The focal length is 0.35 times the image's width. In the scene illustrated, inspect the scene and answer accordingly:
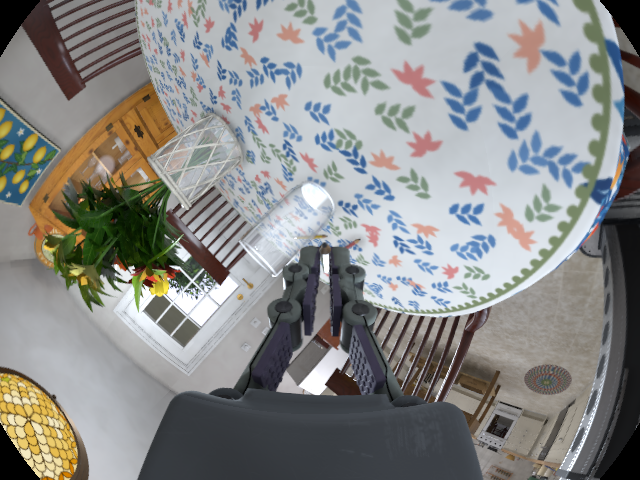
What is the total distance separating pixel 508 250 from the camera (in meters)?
0.168

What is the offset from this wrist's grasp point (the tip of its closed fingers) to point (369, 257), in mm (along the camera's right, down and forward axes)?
(87, 10, 255)

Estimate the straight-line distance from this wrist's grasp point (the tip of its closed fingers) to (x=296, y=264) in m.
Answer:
0.022

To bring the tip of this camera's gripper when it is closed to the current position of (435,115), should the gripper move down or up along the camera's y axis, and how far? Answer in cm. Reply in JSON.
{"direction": "up", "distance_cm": 11.8}

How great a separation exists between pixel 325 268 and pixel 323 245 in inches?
4.08

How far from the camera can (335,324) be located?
0.328ft

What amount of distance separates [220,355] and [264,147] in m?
2.194

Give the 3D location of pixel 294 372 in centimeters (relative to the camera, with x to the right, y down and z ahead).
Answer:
(-50.9, 264.6, 387.5)

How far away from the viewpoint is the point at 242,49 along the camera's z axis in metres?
0.194

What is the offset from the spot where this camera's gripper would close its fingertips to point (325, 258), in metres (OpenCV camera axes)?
(0.001, -0.008, 0.020)

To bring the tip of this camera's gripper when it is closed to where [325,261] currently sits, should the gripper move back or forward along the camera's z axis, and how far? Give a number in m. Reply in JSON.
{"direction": "forward", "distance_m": 0.036}

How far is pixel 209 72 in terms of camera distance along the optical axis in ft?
0.881

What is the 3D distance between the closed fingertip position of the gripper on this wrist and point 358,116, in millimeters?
153

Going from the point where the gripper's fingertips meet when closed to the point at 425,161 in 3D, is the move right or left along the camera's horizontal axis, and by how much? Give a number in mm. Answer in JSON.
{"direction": "right", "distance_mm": 93}

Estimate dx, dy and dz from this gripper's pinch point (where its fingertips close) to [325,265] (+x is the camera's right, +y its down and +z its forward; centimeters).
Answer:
(0.2, 0.2, 6.2)

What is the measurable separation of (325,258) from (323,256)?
0.42 inches

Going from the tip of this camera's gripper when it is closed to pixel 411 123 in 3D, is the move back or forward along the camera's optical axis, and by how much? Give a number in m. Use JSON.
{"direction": "forward", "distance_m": 0.020}

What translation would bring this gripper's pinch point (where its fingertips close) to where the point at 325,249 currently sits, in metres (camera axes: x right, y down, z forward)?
(0.001, -0.016, -0.007)

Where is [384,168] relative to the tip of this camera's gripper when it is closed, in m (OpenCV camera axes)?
(0.065, -0.097, 0.081)

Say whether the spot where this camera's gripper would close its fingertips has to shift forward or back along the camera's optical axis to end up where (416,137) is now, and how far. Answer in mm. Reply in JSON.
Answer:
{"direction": "forward", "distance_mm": 27}
